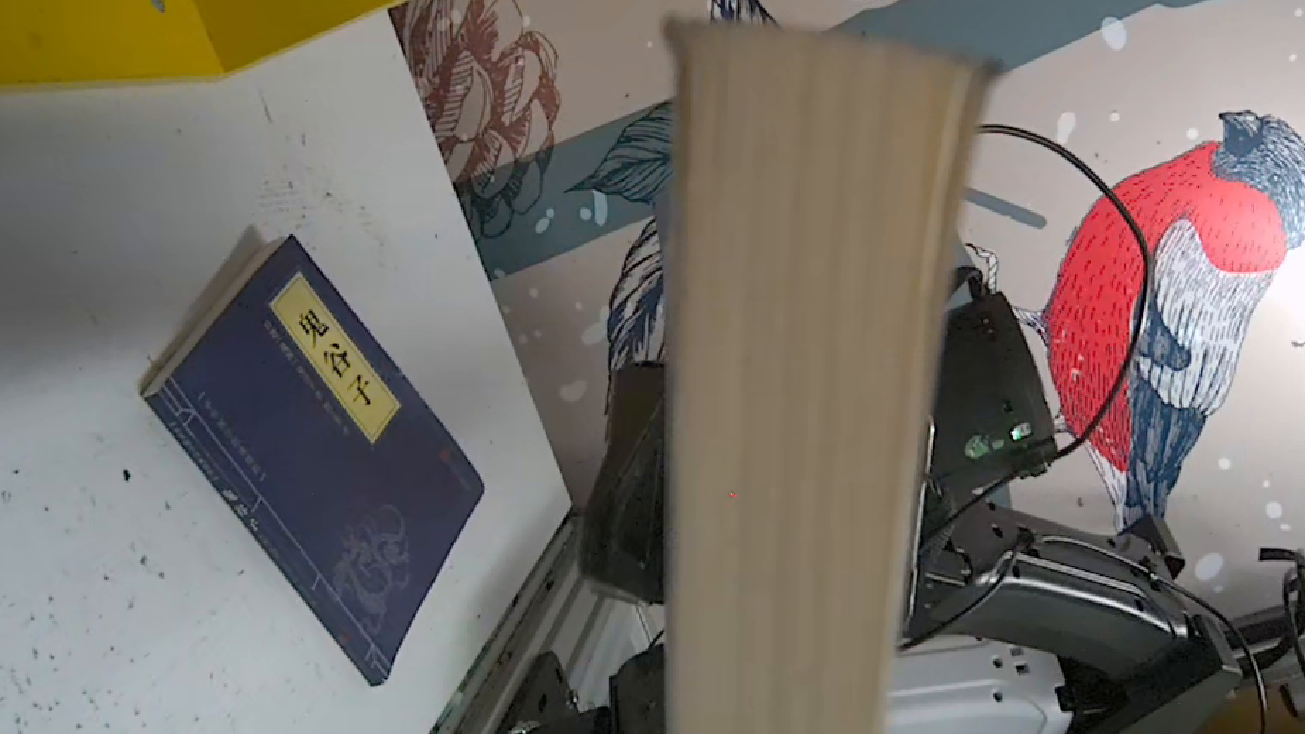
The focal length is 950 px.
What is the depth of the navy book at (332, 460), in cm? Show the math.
Actual size ~ 19.1 cm
Edges: (206, 300), (431, 585)
Size in pixels = sqrt((431 - 206)**2 + (585 - 300)**2) = 363 px
Depth = focal length * actual size / size in pixels = 950 * 19.1 / 363 = 50.0 cm
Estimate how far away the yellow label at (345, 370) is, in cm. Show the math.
Actual size ~ 8.9 cm
Edges: (284, 288), (386, 424)
Size in pixels = sqrt((386 - 284)**2 + (424 - 288)**2) = 170 px
Depth = focal length * actual size / size in pixels = 950 * 8.9 / 170 = 49.7 cm
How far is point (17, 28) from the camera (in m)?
0.383
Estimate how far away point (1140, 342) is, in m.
0.797
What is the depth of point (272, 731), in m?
0.413
